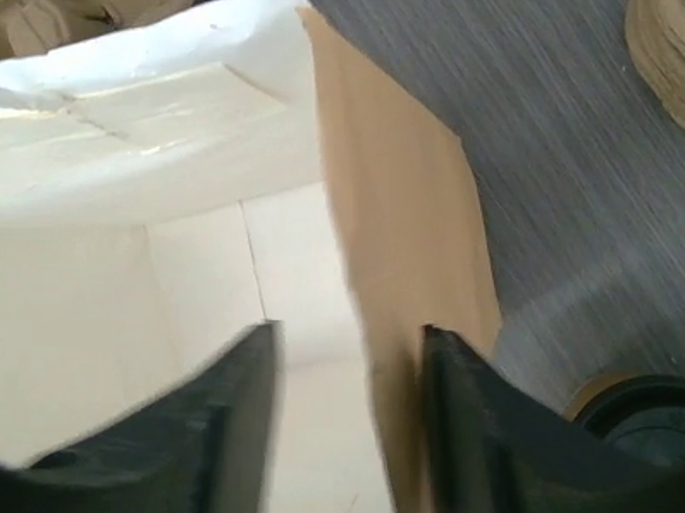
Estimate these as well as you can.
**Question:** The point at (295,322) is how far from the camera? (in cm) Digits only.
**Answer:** 38.3

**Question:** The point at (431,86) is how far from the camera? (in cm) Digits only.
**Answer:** 41.1

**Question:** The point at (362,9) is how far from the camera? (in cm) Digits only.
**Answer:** 41.7

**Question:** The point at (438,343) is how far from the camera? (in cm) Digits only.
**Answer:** 13.2

